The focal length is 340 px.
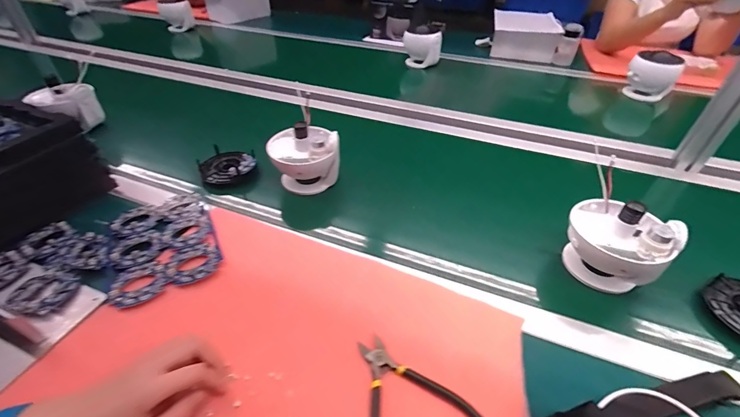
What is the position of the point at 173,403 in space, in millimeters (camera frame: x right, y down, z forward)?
(-180, 179, 314)

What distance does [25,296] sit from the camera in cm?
40.9

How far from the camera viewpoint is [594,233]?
445mm

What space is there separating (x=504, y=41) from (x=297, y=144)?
3.018ft

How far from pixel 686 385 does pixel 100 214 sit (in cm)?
79.7

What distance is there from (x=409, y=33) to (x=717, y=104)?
29.87 inches

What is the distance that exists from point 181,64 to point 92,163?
1.916 ft

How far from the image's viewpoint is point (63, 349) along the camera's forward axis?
37.2 cm

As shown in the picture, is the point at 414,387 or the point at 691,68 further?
the point at 691,68

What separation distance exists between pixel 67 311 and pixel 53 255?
0.342ft

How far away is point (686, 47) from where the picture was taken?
1233 mm

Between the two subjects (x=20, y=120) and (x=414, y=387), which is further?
(x=20, y=120)

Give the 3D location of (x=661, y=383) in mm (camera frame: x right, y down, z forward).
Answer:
(304, 183, 357)

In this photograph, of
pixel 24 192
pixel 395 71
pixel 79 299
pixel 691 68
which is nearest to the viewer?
pixel 79 299

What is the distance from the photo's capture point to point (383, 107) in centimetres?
85.5

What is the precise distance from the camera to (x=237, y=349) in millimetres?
373

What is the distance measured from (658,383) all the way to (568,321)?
97 mm

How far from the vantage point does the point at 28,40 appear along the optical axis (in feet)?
3.54

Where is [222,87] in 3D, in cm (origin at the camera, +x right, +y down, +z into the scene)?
(-39.9, -32.7, 92.9)

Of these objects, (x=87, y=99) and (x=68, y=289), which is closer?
(x=68, y=289)

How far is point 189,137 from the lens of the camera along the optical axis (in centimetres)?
109.4

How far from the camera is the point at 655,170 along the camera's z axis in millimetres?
695

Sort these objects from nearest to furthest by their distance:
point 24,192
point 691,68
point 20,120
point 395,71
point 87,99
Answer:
point 24,192
point 20,120
point 87,99
point 691,68
point 395,71
